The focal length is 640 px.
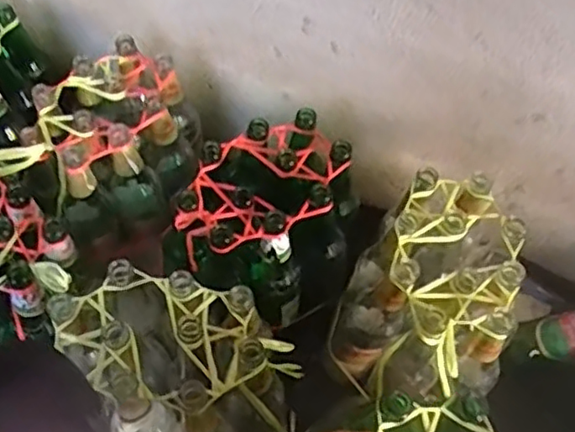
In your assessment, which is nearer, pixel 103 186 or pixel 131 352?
pixel 131 352

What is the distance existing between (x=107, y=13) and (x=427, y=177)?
0.519m

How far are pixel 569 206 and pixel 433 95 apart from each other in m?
0.239

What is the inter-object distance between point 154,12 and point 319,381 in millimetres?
556

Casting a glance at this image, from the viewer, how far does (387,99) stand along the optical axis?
2.797 ft

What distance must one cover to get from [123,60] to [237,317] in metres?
0.404

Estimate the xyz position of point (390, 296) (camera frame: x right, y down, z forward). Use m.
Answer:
(0.115, 0.090, 0.720)

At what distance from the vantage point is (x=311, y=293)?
3.195ft

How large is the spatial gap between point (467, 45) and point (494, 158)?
0.175 meters

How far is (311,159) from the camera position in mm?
819

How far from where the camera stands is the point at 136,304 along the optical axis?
2.490 feet

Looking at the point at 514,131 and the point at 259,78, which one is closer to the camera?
the point at 514,131

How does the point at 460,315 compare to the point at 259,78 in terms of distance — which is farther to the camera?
the point at 259,78

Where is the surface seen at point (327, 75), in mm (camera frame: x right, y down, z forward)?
(54, -187, 855)

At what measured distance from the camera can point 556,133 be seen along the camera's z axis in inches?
30.68

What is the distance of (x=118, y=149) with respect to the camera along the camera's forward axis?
31.01 inches

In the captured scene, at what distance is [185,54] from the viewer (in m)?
0.929

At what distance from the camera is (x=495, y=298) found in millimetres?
700

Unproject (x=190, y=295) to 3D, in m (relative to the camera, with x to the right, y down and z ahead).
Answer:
(-0.103, 0.084, 0.679)

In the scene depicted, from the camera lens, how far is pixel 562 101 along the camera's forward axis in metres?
0.740

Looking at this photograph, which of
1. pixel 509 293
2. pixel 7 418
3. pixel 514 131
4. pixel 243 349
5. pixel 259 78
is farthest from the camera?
pixel 259 78

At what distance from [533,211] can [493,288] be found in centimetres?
23.4

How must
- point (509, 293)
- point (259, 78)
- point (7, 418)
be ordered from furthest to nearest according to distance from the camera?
1. point (259, 78)
2. point (509, 293)
3. point (7, 418)
